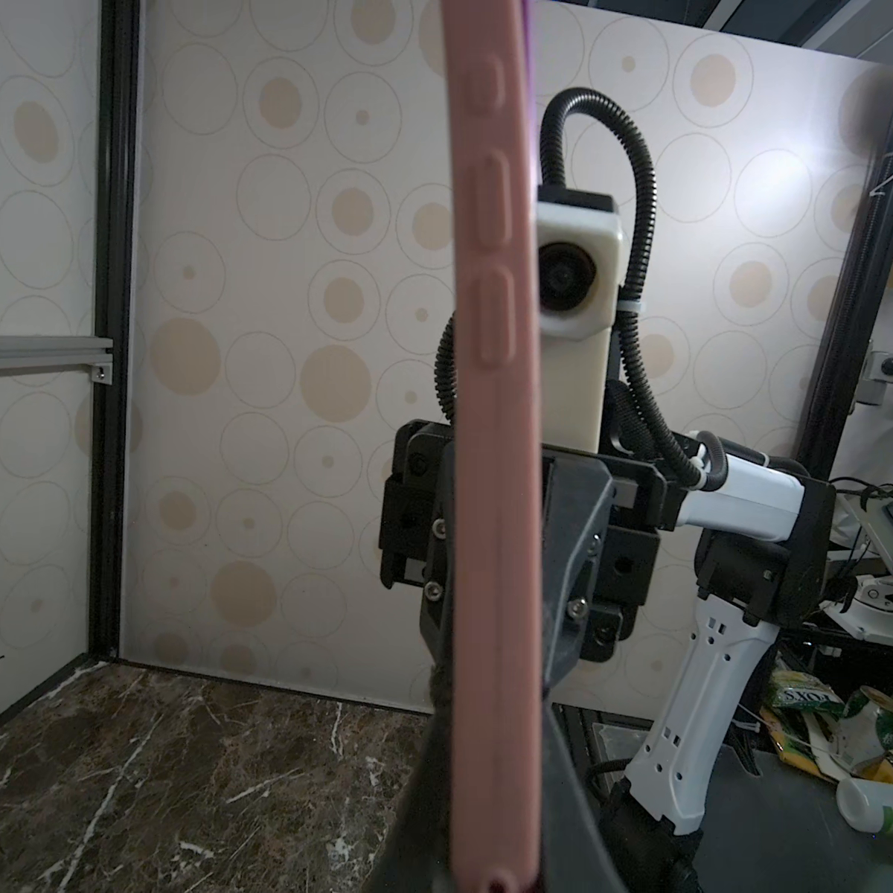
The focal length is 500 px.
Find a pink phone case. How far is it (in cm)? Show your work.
Location: (495, 847)
Endpoints: (454, 446), (539, 445)
Span in pixels = sqrt((539 - 454)^2 + (446 - 445)^2) = 85 px
Actual span ≈ 1.1 cm
Distance from the camera = focal length * actual span / span in pixels = 500 * 1.1 / 85 = 6.5 cm
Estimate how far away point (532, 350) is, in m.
0.065
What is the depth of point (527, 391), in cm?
6.4
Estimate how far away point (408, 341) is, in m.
0.724
